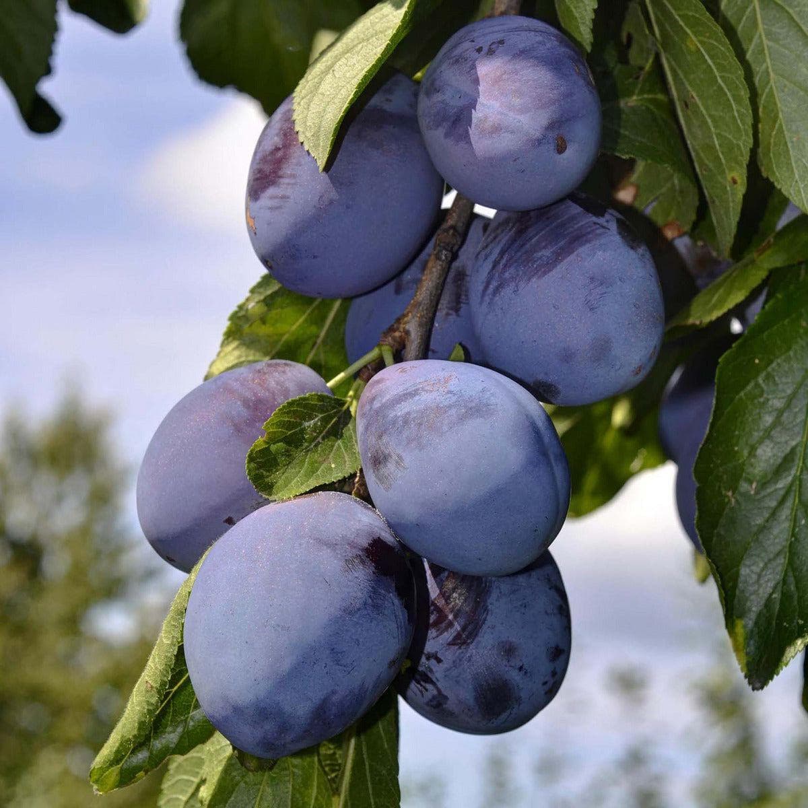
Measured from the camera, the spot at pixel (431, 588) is 0.274m away.
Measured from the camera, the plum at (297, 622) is 0.243m away.
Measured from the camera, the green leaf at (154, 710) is 0.267m away.
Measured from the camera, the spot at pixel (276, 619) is 0.243m away.
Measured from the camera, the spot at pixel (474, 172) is 0.276m away.
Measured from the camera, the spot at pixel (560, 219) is 0.284m away.
